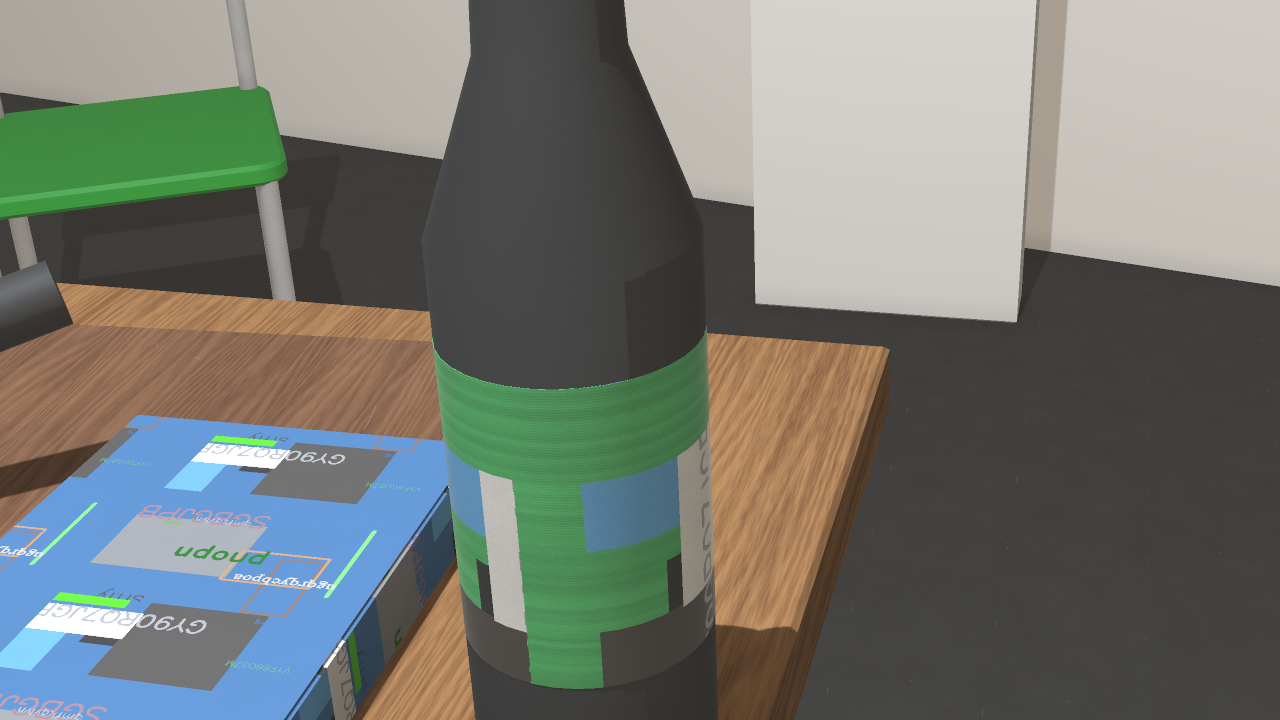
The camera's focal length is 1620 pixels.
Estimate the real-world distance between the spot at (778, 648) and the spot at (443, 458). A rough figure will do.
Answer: Just about 12 centimeters.
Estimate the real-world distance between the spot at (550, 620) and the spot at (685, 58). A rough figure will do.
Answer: Just about 293 centimeters.
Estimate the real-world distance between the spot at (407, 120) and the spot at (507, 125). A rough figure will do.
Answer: Just about 339 centimeters.
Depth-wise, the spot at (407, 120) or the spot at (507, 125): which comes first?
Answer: That would be the spot at (507, 125).
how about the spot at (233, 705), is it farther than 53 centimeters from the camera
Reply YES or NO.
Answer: NO
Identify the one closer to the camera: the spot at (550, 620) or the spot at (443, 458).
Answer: Closer: the spot at (550, 620)
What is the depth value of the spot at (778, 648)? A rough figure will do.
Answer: About 44 centimeters from the camera.
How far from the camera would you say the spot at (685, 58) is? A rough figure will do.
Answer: The spot at (685, 58) sits about 321 centimeters away.
